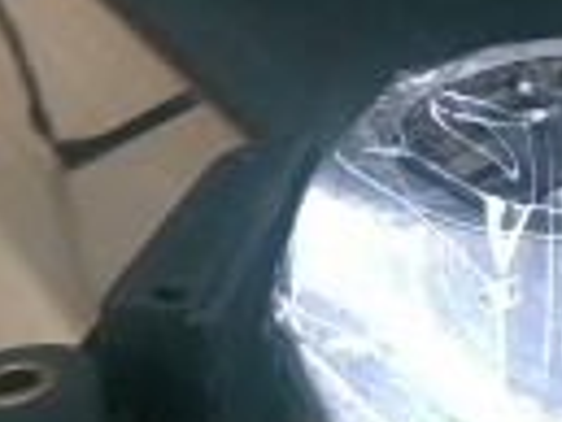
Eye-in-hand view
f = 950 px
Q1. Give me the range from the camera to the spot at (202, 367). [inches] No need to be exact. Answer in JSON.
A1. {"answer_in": 3}

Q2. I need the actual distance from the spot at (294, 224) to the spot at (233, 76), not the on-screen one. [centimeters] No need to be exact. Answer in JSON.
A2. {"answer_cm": 28}

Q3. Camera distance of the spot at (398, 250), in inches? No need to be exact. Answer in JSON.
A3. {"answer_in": 3}

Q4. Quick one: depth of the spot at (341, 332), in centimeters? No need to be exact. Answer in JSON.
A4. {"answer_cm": 8}

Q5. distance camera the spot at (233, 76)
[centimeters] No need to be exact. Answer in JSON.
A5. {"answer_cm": 37}

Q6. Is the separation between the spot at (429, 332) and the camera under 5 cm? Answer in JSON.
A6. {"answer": false}

